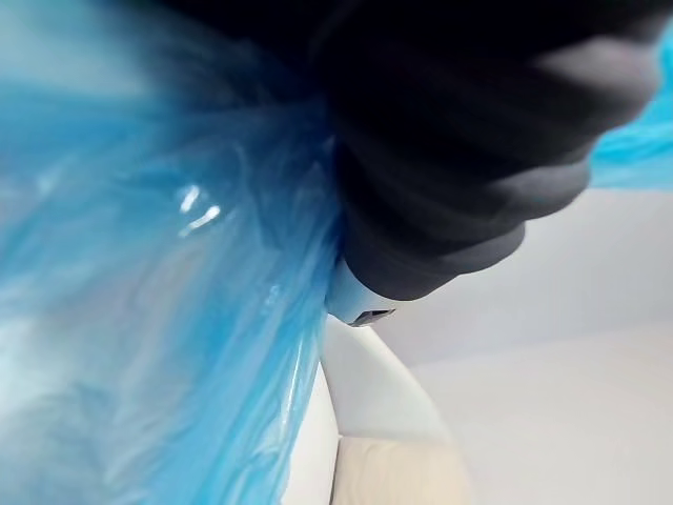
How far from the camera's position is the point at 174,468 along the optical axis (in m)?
0.122

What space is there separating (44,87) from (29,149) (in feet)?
0.052

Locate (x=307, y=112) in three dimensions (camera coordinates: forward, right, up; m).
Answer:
(0.096, -0.011, 0.046)

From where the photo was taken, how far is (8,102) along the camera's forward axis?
0.073 metres

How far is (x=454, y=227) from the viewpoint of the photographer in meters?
0.072

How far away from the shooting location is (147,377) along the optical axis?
0.369 feet

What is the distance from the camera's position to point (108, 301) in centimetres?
10.2

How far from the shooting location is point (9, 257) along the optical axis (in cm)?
8.5

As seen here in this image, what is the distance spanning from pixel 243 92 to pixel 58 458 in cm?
12.4

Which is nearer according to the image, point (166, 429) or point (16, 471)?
point (16, 471)

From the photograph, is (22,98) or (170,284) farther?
(170,284)

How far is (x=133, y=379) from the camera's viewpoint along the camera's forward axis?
11.1 cm

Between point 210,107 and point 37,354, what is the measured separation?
8.8cm

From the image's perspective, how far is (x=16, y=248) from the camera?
8.5cm

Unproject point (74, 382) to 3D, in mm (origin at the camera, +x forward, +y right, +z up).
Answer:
(100, -85, -37)

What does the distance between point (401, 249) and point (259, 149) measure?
0.186 ft
